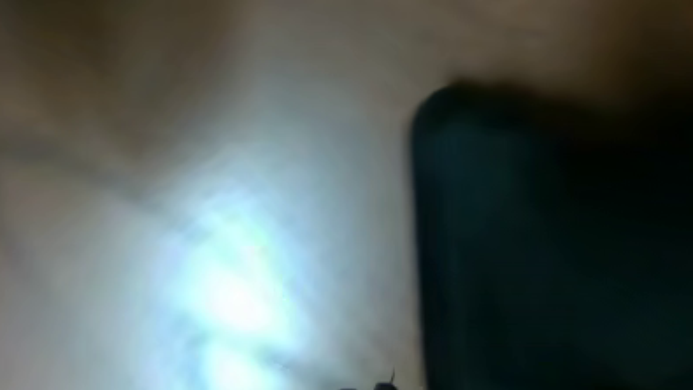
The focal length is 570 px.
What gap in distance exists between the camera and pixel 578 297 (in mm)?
194

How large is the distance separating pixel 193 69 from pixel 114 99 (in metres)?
0.033

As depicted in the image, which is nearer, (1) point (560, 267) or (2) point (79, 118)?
(1) point (560, 267)

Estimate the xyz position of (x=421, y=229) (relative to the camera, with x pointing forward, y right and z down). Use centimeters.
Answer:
(19.9, 2.7, 1.2)

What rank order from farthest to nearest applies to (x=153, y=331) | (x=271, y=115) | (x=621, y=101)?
(x=153, y=331) > (x=271, y=115) > (x=621, y=101)

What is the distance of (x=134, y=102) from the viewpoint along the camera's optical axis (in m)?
0.210

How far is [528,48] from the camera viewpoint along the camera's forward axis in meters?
0.183

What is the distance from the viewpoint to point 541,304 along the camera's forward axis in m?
0.196

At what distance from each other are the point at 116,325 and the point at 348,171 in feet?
0.374

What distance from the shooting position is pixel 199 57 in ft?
0.666

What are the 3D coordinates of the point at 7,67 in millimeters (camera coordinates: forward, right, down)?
(217, -126, -47)

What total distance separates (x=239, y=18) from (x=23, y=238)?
124 mm

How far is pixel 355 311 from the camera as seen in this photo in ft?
0.686

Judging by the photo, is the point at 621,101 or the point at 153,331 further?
the point at 153,331

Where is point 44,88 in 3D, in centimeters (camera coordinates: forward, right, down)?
(21.6, -11.2, -3.9)

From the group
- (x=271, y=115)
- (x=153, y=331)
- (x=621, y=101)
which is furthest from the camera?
(x=153, y=331)

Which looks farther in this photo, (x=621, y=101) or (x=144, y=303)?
(x=144, y=303)

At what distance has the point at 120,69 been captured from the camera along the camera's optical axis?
0.209m

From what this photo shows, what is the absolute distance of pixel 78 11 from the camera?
0.208 m

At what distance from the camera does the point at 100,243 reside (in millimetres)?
223

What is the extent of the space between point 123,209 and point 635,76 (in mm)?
186

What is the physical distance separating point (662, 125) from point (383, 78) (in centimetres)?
9.1

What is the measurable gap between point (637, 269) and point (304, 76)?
0.131 meters
